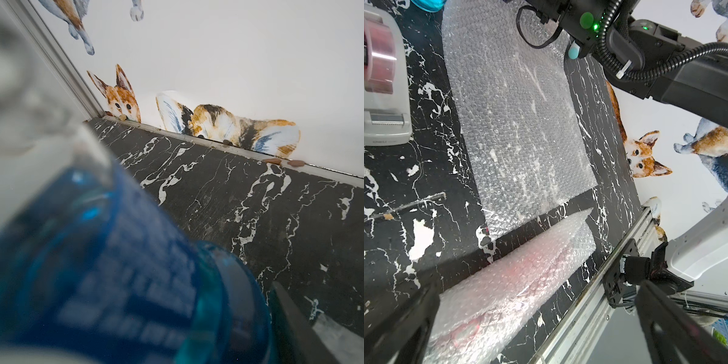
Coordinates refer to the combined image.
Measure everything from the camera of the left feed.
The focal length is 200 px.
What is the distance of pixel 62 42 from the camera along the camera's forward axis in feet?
1.734

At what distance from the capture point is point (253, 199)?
243 mm

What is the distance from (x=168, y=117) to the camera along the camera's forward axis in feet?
1.400

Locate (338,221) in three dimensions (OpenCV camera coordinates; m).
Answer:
(0.162, 0.038, 0.187)

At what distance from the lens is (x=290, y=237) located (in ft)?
0.647

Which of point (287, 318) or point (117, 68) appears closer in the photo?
point (287, 318)

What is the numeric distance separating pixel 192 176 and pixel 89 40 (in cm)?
36.1

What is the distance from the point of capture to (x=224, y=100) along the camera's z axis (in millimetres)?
308

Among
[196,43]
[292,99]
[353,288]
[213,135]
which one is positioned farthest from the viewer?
[213,135]

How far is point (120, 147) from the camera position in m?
0.449

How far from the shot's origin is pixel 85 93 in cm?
58.6

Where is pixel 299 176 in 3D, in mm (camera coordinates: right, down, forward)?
(150, -7, 239)

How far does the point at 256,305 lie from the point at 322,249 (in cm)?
15.6

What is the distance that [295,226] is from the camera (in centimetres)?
20.2

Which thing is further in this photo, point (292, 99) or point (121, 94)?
point (121, 94)

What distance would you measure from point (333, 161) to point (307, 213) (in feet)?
0.290

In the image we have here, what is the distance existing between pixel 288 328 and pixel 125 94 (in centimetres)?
51.1
